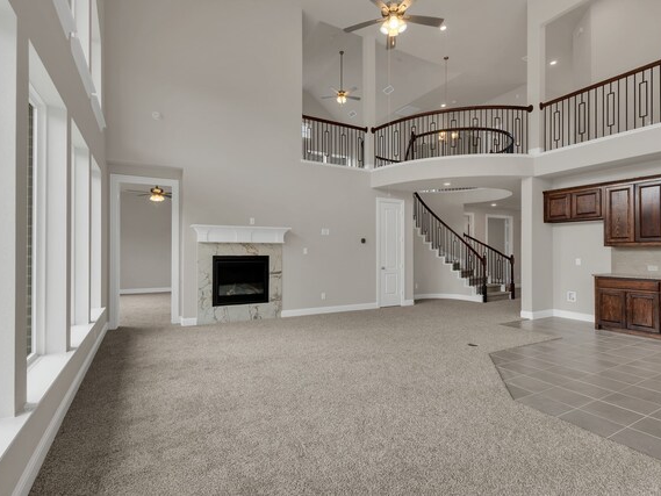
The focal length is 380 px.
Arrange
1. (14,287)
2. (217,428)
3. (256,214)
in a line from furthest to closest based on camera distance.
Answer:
(256,214) → (217,428) → (14,287)

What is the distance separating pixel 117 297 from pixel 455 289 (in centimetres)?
786

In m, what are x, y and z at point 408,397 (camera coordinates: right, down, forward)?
(0.66, 1.28, 3.24)

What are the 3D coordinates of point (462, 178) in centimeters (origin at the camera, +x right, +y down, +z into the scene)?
(258, -135, 739)

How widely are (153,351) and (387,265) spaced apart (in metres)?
5.29

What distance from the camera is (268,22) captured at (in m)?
7.44

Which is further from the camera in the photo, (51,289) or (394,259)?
(394,259)

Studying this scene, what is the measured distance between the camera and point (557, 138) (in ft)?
24.0

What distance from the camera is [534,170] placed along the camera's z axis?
7.08 meters

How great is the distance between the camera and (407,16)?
553cm

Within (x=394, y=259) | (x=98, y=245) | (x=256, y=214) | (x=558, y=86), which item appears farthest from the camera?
(x=558, y=86)

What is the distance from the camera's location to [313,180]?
7.81 metres

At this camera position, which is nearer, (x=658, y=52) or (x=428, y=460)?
(x=428, y=460)

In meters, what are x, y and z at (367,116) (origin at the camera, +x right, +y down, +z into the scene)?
(0.84, -2.96, 8.62)

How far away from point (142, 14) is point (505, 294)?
1040cm

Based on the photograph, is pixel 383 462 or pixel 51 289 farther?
pixel 51 289

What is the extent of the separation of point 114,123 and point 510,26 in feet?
27.5

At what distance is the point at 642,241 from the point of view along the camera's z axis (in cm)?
580

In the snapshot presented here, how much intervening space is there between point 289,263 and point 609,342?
17.5 ft

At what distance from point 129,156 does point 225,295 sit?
9.27 ft

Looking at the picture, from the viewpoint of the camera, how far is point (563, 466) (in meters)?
2.20

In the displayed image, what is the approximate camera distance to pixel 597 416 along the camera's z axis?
9.48 feet

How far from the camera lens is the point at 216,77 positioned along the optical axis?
6.93 meters
